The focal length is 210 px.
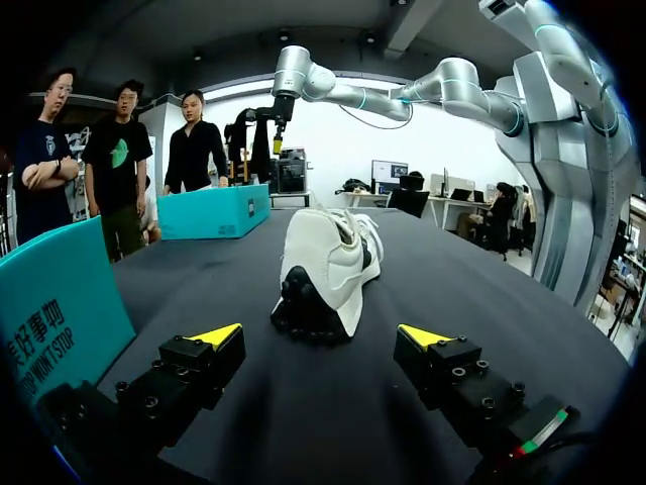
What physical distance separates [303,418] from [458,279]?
0.319 m

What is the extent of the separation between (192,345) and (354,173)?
333.1 centimetres

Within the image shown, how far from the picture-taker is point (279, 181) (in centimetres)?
275.9

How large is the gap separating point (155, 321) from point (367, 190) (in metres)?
2.994

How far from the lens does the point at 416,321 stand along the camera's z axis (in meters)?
0.214

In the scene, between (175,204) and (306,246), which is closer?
(306,246)

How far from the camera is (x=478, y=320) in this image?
197mm

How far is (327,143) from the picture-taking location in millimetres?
3006

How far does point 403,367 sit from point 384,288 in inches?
7.88

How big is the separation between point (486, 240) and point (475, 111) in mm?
3044

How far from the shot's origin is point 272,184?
2.775 metres

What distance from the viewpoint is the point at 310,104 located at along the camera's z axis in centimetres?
284.0

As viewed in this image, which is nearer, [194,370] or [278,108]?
[194,370]

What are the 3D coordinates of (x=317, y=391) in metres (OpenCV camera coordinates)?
(-0.003, 0.110, 0.136)

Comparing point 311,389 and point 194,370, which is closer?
point 194,370

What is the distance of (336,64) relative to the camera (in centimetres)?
233.4

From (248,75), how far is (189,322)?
11.742ft

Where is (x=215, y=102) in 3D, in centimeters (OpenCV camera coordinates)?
(-189.9, -260.0, 282.6)

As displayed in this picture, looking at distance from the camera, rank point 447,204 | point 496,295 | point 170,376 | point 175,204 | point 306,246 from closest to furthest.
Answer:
point 170,376, point 306,246, point 496,295, point 175,204, point 447,204

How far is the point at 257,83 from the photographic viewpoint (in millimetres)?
2438

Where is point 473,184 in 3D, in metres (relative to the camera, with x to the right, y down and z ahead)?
(2.716, -1.123, 2.968)

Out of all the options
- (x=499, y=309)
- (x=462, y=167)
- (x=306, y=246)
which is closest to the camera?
(x=306, y=246)

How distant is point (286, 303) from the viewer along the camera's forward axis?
0.189 m
